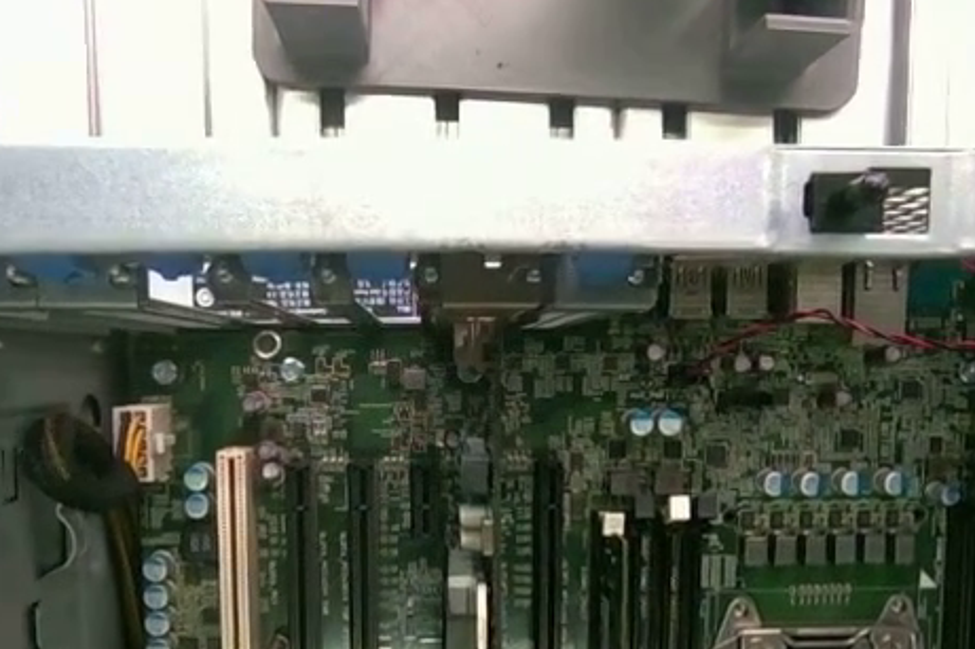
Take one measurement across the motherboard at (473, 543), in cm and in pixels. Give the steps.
Physical size ~ 27.4 cm
Edge pixels: (144, 539), (946, 551)
Apparent size = sqrt((946 - 144)**2 + (551 - 539)**2) = 802 px
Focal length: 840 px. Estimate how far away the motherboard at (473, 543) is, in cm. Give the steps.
Distance = focal length * physical size / apparent size = 840 * 27.4 / 802 = 28.7 cm
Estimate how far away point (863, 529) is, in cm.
28.4
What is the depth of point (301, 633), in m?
0.279
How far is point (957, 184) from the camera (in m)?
0.127
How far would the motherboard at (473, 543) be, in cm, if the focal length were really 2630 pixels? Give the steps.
Distance = focal length * physical size / apparent size = 2630 * 27.4 / 802 = 89.9 cm
